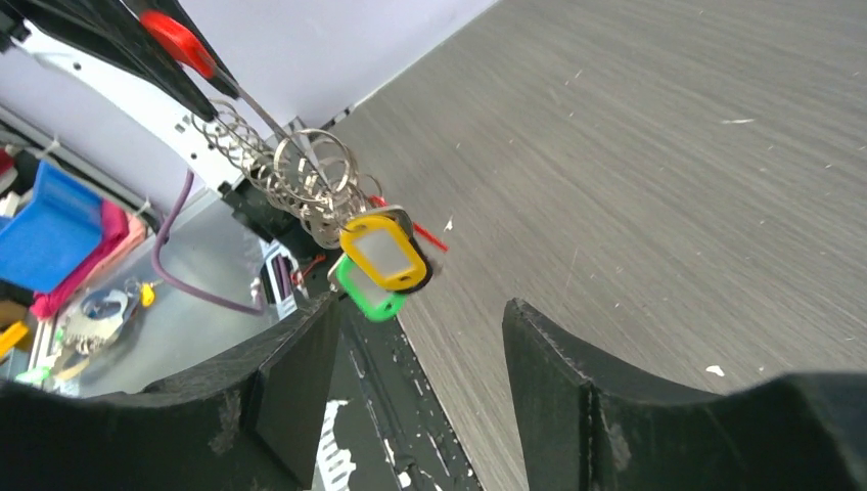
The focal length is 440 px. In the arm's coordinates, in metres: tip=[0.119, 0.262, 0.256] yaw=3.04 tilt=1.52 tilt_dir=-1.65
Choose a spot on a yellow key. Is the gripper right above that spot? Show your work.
Yellow key: pixel (377, 248)
Where the gripper would land: (559, 452)
Offset right in the image ~ -0.015 m
Offset up in the image ~ 0.025 m
Image right, in the arm's axes = (cos(yaw), sin(yaw)) = (cos(3.04), sin(3.04)) = (-0.995, 0.101)
Image up, in the arm's axes = (-sin(yaw), cos(yaw)) = (-0.101, -0.995)
Move = offset right * image right + offset up * image up = -0.015 * (-0.995, 0.101) + 0.025 * (-0.101, -0.995) = (0.012, -0.026) m
Target = tip + move = (0.119, 0.262) + (0.012, -0.026) = (0.131, 0.236) m
Length of the move = sqrt(0.012**2 + (-0.026)**2) = 0.029 m
Lined up (within 0.02 m)? 0.029 >= 0.02, so no
